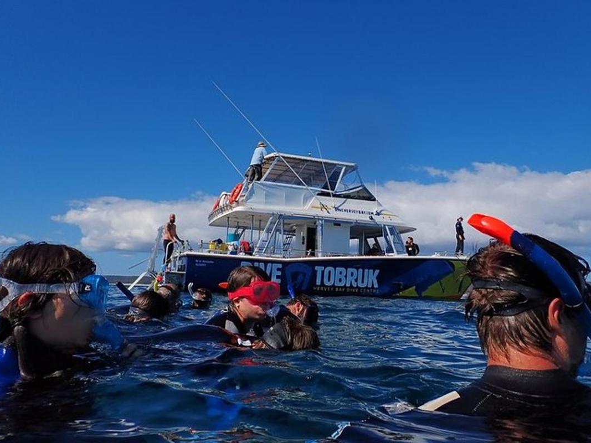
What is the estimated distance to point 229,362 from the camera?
389cm

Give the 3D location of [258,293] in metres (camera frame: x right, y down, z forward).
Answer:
(-0.33, 0.63, 4.51)

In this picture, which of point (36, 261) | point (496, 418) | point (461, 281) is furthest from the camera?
point (36, 261)

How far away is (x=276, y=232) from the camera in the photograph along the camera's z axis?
60.0 feet

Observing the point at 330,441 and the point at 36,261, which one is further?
the point at 36,261

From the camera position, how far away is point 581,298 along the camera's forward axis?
1.80 m

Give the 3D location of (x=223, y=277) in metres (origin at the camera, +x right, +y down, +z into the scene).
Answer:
(-2.12, 1.66, 15.16)

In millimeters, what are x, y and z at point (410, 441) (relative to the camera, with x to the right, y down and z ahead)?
(398, 763, 1788)

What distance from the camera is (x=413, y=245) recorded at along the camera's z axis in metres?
19.4

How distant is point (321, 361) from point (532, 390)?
8.73 feet

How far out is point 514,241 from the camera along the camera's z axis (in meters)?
1.75

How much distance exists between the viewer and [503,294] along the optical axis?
1888 millimetres

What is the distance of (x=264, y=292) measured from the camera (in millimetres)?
4503

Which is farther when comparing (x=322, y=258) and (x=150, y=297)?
(x=322, y=258)

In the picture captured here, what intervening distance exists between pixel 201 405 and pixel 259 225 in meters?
17.3

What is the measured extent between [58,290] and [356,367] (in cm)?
259

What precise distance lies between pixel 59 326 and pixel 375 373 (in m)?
2.52

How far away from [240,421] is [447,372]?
2508 mm

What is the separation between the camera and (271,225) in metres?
18.4

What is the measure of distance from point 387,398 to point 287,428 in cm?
112

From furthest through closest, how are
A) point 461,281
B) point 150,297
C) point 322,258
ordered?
point 322,258, point 150,297, point 461,281

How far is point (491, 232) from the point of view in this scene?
1.78 meters

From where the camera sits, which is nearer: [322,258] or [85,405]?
[85,405]
